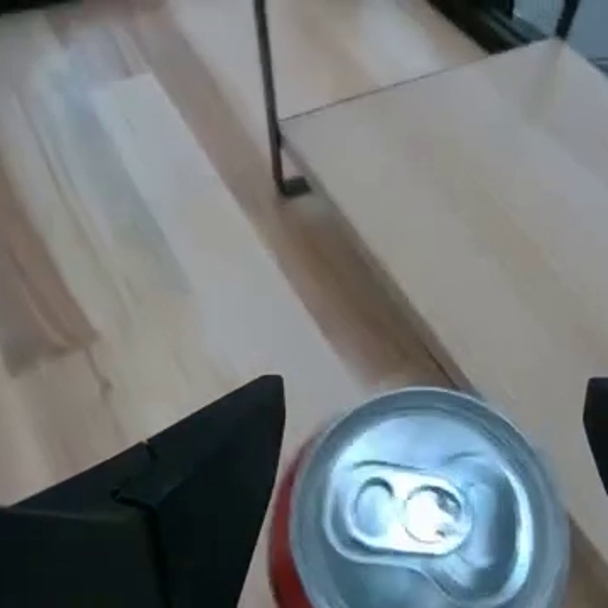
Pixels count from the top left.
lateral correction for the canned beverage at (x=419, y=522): 0.4 cm left
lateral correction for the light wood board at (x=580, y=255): 7.6 cm right
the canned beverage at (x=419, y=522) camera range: 9.9 cm
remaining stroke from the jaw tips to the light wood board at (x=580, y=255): 14.3 cm
